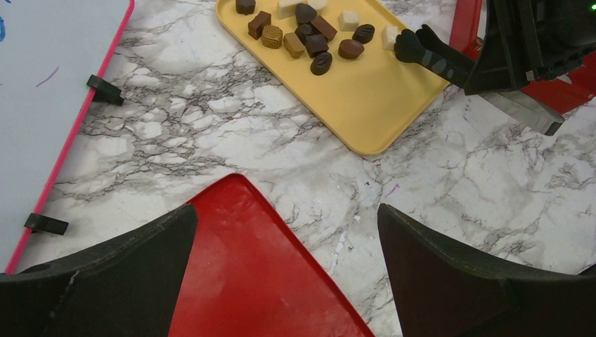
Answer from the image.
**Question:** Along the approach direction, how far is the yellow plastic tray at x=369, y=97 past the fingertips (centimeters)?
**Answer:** around 26.8cm

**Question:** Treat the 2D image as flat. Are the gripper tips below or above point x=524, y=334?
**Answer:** above

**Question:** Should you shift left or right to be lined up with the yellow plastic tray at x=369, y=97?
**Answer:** right

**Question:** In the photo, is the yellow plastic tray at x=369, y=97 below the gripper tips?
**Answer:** no

